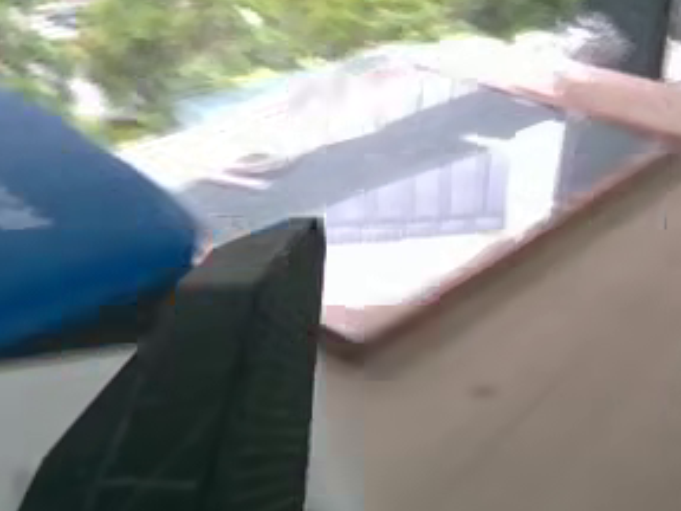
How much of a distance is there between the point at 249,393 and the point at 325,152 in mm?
550

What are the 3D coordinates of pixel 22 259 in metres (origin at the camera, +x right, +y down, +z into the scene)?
(-0.117, 0.001, 0.359)

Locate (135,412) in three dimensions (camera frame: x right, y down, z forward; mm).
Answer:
(-15, 11, 71)

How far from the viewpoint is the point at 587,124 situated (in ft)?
2.219

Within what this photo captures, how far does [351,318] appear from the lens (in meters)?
0.453

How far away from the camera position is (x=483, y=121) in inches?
26.55

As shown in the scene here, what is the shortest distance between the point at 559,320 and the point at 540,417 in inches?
3.09

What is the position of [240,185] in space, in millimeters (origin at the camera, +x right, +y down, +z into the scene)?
(-59, -43, 563)

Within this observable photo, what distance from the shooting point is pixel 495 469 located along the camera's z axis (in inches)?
14.55

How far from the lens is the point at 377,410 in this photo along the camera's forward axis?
402 millimetres

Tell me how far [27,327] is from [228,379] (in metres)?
0.290

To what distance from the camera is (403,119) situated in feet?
2.216

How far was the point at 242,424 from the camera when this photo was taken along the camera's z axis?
71 mm

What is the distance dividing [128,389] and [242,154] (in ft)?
1.779

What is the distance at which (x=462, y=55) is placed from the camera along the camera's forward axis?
80.9cm

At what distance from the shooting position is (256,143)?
62.5 cm
